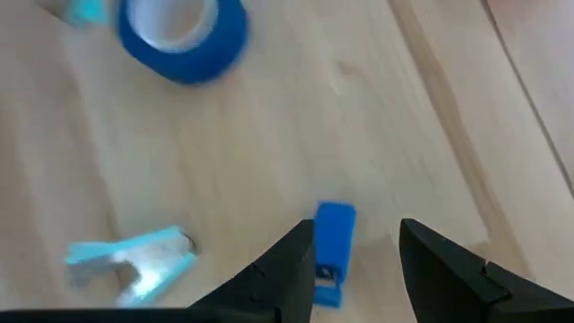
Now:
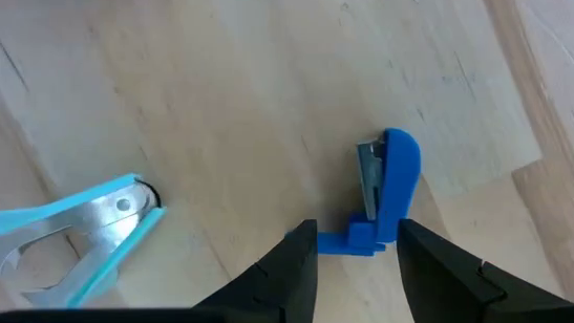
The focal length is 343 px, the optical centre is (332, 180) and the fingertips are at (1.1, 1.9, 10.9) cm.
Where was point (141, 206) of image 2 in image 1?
[180, 251]
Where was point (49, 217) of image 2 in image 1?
[115, 252]
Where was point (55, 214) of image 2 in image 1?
[119, 250]
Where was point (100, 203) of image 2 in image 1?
[151, 246]
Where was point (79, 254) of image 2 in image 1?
[123, 285]
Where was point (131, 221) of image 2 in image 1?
[171, 262]
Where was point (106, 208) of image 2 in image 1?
[154, 249]
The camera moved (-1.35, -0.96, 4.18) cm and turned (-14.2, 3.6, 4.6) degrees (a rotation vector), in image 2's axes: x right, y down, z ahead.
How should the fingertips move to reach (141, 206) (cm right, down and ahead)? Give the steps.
Match in image 1: (180, 251)
Lens distortion: small
With the camera's turn undone = (180, 251) rotated by (14.2, -3.6, -4.6) degrees = (160, 179)
Disparity in y = 179 − 206 = -27 px
Pixels from centre = 179 − 180 = -1 px
Depth = (focal length × move down − pixels from centre × move ahead) / disparity = (343 × (-0.96) − (-1) × 4.18) / (-27) = (-329.28 − (-4.18)) / (-27) = -325.1 / (-27) = 12.0 cm
Right of the camera = (x − centre x) × depth / focal length = (141 − 332) × 12.0 / 343 = -6.7 cm
Down from the camera = (y − centre y) × depth / focal length = (206 − 180) × 12.0 / 343 = 0.9 cm
Offset = (right, down, depth) − fingertips = (-6.7, 0.9, 12.0) − (1.1, 1.9, 10.9) = (-7.8, -1.0, 1.1) cm
Is that point where the fingertips would close? no
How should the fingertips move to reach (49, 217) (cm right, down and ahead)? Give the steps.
Match in image 1: (115, 252)
Lens distortion: small
With the camera's turn undone = (115, 252) rotated by (14.2, -3.6, -4.6) degrees = (93, 185)
Disparity in x = 93 − 49 = 44 px
Pixels from centre = 93 − 332 = -239 px
Depth = (focal length × move right − pixels from centre × move ahead) / disparity = (343 × (-1.35) − (-239) × 4.18) / 44 = (-463.05 − (-999.02)) / 44 = 535.97 / 44 = 12.2 cm
Right of the camera ≈ -10.2 cm
Down from the camera ≈ 1.4 cm
Offset = (right, down, depth) − fingertips = (-10.2, 1.4, 12.2) − (1.1, 1.9, 10.9) = (-11.3, -0.5, 1.3) cm
Is that point where the fingertips would close? no
